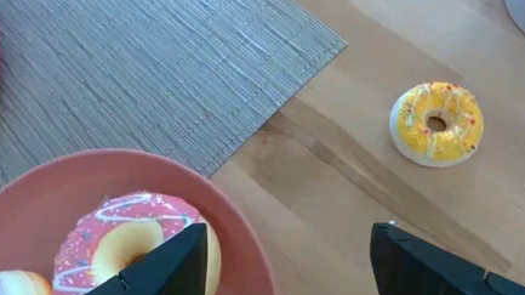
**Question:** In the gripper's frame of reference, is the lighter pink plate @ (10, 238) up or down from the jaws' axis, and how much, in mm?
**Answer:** Go 58 mm down.

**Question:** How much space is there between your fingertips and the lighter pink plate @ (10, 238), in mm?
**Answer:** Looks like 200 mm.

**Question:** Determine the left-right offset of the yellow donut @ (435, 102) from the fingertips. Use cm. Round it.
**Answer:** Maybe 9 cm right.

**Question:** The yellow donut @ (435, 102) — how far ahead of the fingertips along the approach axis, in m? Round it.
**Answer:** That'd be 0.12 m.

